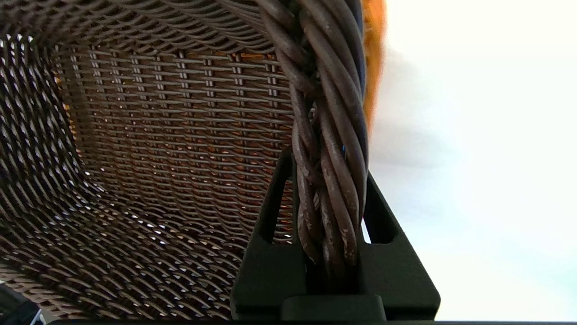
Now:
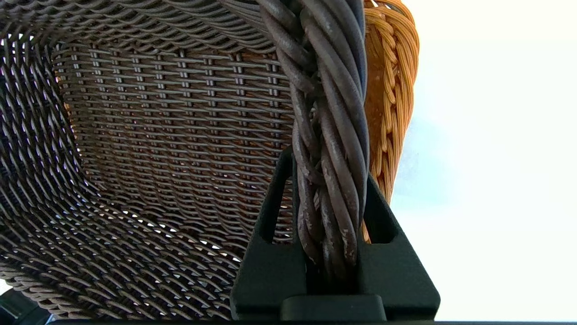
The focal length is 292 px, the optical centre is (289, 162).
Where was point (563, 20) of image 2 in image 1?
out of view
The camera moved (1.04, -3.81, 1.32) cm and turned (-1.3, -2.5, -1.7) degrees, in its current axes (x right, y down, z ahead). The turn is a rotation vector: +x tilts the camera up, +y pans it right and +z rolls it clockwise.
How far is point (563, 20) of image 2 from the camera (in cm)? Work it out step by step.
Match in image 1: out of view, so can't triangulate
Depth by eye ≈ 29.0 cm
